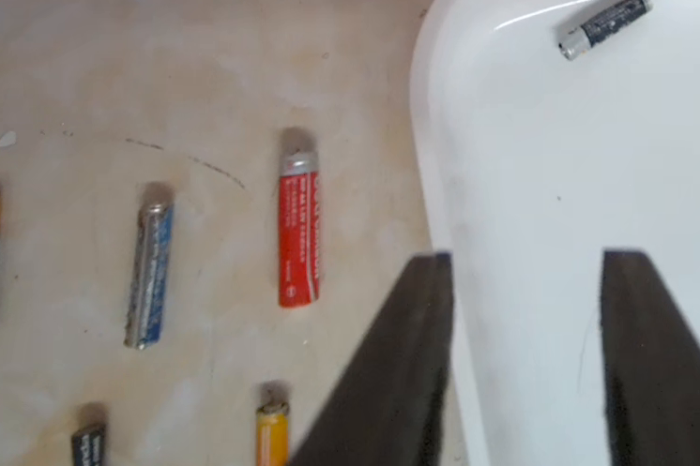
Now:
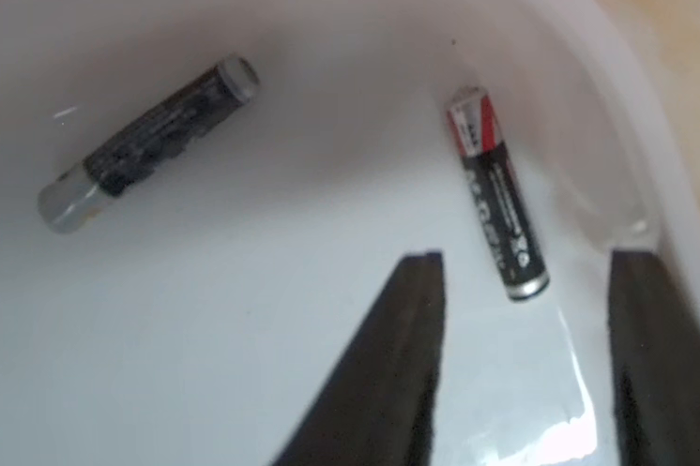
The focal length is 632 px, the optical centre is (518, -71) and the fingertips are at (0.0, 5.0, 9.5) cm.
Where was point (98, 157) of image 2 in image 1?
[587, 25]
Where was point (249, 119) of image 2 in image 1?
[645, 21]
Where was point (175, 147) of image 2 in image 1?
[618, 27]
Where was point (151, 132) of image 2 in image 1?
[611, 17]
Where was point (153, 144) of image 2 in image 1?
[612, 23]
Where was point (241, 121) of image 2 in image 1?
[642, 21]
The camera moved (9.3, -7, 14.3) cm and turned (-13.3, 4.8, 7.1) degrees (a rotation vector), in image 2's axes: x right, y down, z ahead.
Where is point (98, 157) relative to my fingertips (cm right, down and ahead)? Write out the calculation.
Same point in image 1: (587, 25)
Lens distortion: small
Without the rotation = (587, 25) rotated by (13.3, -4.8, -7.1) degrees = (536, -128)
Parallax in x = 536 - 98 = 438 px
Pixels from centre = 536 - 518 = 18 px
Depth = (focal length × move right - pixels from centre × move ahead) / parallax = (632 × 9.3 - 18 × 14.3) / 438 = (5877.6 - 257.4) / 438 = 5620.2 / 438 = 12.8 cm
Right of the camera ≈ -8.5 cm
Down from the camera ≈ 4.4 cm
Offset = (right, down, depth) - fingertips = (-8.5, 4.4, 12.8) - (0.0, 5.0, 9.5) = (-8.5, -0.6, 3.3) cm
Between the fingers? no
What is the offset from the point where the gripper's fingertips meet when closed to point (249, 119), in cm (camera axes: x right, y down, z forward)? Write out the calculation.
Same point in image 1: (645, 21)
Lens distortion: small
Without the rotation = (645, 21) rotated by (13.3, -4.8, -7.1) degrees = (591, -139)
Parallax in x = 591 - 249 = 342 px
Pixels from centre = 591 - 518 = 73 px
Depth = (focal length × move right - pixels from centre × move ahead) / parallax = (632 × 9.3 - 73 × 14.3) / 342 = (5877.6 - 1043.9) / 342 = 4833.7 / 342 = 14.1 cm
Right of the camera ≈ -6.1 cm
Down from the camera ≈ 4.0 cm
Offset = (right, down, depth) - fingertips = (-6.1, 4.0, 14.1) - (0.0, 5.0, 9.5) = (-6.1, -1.0, 4.6) cm
Between the fingers? no
